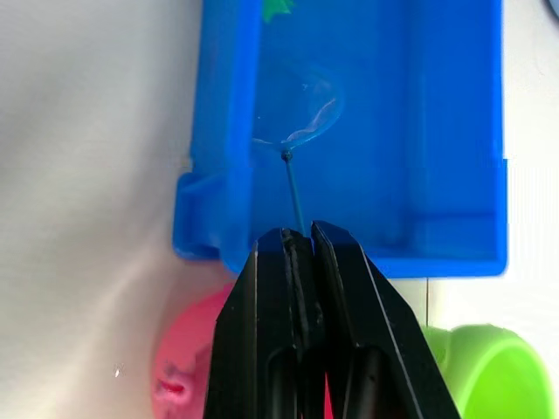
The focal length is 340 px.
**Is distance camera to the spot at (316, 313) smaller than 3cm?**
Nope

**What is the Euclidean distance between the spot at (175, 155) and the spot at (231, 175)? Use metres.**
Approx. 0.097m

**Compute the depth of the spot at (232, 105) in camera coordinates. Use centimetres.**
Approx. 12.9cm

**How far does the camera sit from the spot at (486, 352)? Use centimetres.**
Approx. 18.7cm

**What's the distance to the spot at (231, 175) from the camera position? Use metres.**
Approx. 0.124m

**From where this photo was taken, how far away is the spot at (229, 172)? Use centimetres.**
Approx. 12.4cm

